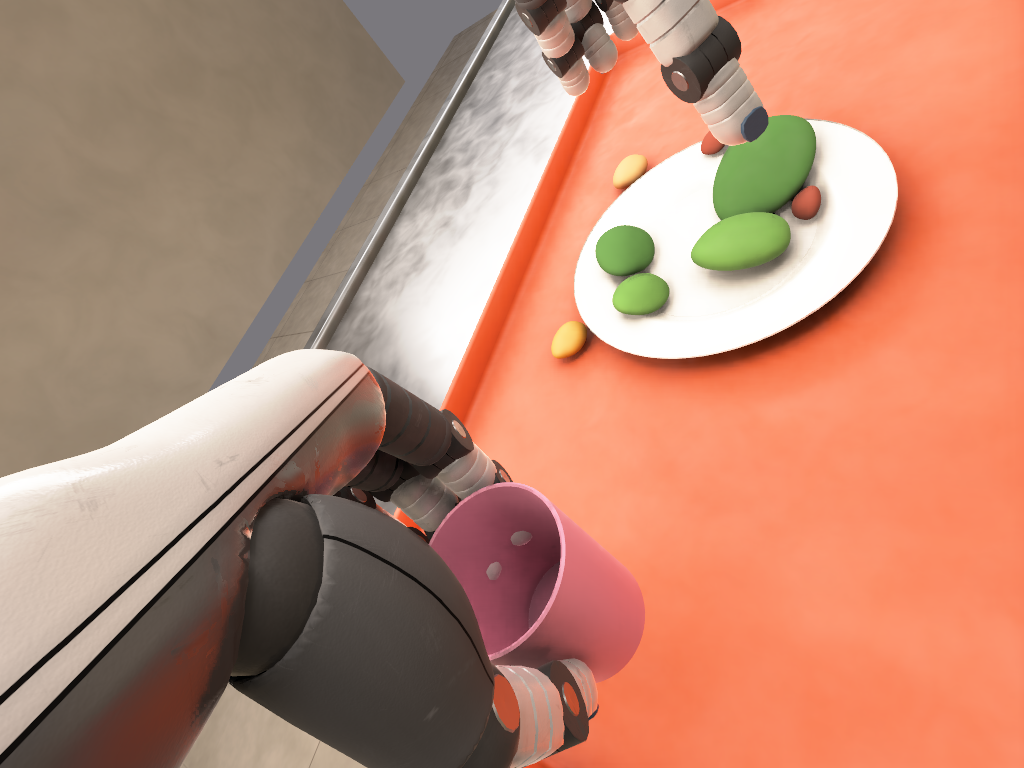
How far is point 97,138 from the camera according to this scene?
10.793 feet

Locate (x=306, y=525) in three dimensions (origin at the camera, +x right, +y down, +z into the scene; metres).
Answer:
(-0.039, 0.027, 0.098)

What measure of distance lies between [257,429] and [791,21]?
768 millimetres

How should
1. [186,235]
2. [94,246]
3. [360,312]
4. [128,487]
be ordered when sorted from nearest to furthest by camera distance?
[128,487] < [360,312] < [94,246] < [186,235]

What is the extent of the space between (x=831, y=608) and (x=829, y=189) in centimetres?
33.2

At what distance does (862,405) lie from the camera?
346 mm

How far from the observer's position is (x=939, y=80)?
44.8 centimetres

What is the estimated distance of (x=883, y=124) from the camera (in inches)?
17.98

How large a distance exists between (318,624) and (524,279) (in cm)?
57.5

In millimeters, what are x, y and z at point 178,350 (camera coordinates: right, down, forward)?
(-2322, -233, 3613)

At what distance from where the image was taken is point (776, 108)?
0.55 metres

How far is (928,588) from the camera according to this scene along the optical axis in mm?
279

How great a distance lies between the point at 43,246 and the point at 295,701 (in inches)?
163.19

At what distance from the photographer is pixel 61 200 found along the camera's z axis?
3.15 metres

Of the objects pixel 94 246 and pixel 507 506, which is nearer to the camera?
pixel 507 506

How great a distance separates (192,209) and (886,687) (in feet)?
14.63

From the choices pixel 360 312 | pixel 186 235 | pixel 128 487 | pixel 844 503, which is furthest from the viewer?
pixel 186 235

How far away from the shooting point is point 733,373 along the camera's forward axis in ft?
1.35

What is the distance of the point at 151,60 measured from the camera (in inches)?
138.91

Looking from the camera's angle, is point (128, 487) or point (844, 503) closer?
point (128, 487)

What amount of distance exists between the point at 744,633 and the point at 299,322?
354.8 centimetres

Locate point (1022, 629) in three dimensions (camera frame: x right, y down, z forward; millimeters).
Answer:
(248, 119, 252)

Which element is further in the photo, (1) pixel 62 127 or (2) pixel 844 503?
(1) pixel 62 127
